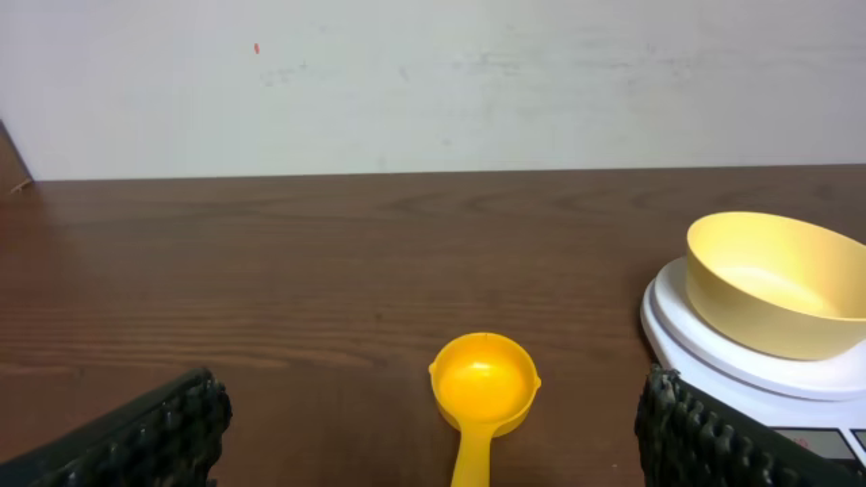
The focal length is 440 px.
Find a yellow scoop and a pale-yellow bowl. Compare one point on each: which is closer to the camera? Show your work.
Yellow scoop: pixel (485, 380), depth: about 29.0 cm
Pale-yellow bowl: pixel (777, 269), depth: about 32.6 cm
Depths: 29.0 < 32.6
Answer: yellow scoop
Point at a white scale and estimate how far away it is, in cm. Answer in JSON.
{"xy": [801, 397], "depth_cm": 26.0}
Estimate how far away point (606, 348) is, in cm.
33.3
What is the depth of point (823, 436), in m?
0.246
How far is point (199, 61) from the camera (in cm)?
52.3
